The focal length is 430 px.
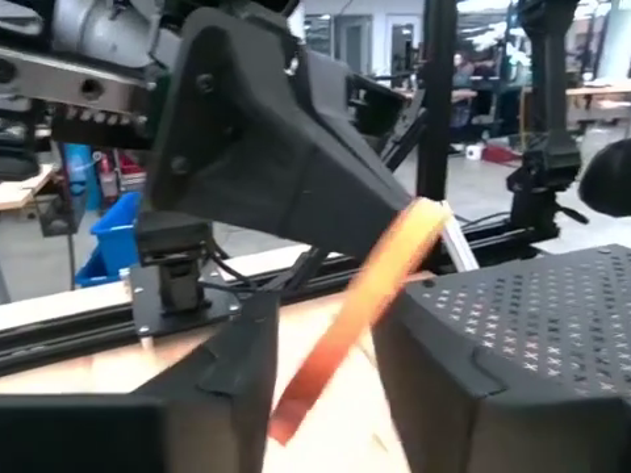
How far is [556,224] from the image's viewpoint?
2.476 feet

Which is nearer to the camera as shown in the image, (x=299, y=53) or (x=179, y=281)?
(x=299, y=53)

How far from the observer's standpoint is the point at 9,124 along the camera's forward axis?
116 mm

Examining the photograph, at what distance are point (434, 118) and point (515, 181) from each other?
10.42 inches

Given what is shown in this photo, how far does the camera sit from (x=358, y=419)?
377 mm

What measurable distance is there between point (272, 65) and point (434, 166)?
0.51m

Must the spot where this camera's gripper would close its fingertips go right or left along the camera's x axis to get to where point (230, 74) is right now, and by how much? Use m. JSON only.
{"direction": "left", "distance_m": 0.026}

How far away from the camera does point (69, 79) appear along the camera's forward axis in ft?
0.35

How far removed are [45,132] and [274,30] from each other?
0.08 meters

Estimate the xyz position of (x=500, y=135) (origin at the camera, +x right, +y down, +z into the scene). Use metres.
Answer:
(2.048, -1.121, 4.872)

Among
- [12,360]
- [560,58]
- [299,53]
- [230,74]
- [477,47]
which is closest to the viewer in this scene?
[230,74]

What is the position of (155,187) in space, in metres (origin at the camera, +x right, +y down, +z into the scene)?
(-0.047, -0.014, 0.122)

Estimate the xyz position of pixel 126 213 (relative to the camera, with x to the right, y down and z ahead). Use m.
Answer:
(-0.850, -0.103, 1.859)

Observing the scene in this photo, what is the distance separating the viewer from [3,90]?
0.10m

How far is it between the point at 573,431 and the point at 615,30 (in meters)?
5.01

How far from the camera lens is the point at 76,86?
10.8 centimetres

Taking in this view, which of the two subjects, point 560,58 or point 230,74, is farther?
point 560,58

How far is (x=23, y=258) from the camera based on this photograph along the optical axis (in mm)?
2661

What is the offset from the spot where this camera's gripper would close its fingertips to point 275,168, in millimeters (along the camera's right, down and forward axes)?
(-14, -39, 8)

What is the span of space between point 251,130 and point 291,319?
43.0 centimetres

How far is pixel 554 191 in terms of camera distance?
0.72 m

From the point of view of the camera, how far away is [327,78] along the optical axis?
0.469 ft

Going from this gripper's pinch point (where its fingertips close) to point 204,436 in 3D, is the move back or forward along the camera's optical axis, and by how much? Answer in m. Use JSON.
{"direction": "back", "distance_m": 0.064}

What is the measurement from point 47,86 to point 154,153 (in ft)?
0.10

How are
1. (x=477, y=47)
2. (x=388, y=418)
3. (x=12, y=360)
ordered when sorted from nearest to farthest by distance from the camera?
(x=388, y=418) < (x=12, y=360) < (x=477, y=47)

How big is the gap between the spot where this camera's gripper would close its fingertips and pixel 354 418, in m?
0.31
